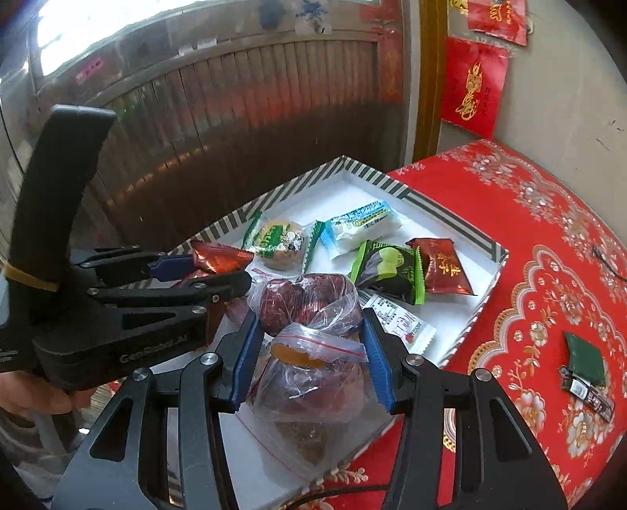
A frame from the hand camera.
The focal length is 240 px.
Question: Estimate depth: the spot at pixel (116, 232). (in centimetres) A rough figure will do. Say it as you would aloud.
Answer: Thirty-two centimetres

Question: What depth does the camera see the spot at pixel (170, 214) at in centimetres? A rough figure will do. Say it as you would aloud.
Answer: Thirty-seven centimetres

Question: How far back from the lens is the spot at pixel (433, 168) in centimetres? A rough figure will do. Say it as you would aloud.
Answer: Thirty-two centimetres

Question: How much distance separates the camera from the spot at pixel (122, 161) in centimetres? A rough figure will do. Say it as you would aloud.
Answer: Twenty-six centimetres

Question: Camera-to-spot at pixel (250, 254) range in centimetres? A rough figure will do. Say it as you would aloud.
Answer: Eighteen centimetres

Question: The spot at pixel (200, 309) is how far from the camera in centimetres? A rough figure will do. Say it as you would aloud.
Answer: Ten centimetres

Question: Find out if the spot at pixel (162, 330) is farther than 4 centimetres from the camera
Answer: Yes

